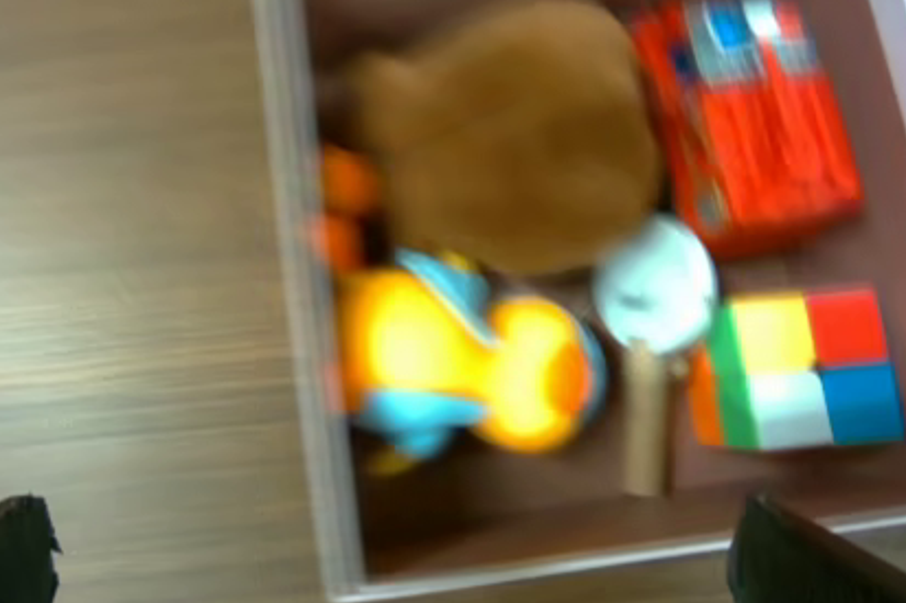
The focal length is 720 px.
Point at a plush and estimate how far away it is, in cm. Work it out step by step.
Location: (505, 132)
Endpoints: (383, 175), (645, 107)
Apparent size = √((645 - 383)² + (175 - 107)²) = 271 px
Actual size ≈ 8.4 cm
Depth = focal length × actual size / apparent size = 720 × 8.4 / 271 = 22.3 cm
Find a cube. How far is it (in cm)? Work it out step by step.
Location: (793, 384)
Endpoints: (786, 292), (798, 447)
Apparent size = √((798 - 786)² + (447 - 292)²) = 155 px
Actual size ≈ 5.0 cm
Depth = focal length × actual size / apparent size = 720 × 5.0 / 155 = 23.2 cm
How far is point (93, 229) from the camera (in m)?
0.290
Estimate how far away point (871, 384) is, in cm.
22.7
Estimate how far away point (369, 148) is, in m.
0.245
